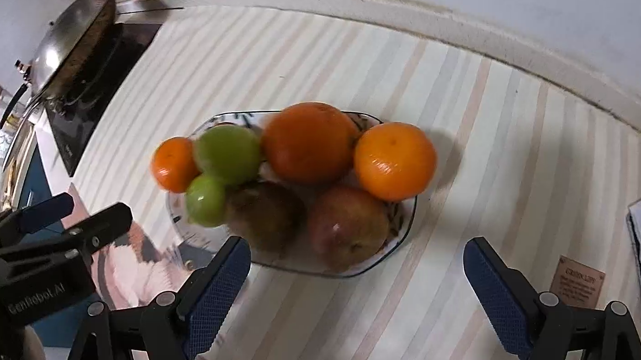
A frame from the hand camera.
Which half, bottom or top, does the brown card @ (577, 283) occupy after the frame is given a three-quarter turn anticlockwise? Bottom
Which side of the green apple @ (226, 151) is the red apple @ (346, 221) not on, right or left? Left
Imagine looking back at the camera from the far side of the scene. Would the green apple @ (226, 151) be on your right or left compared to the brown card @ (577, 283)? Right
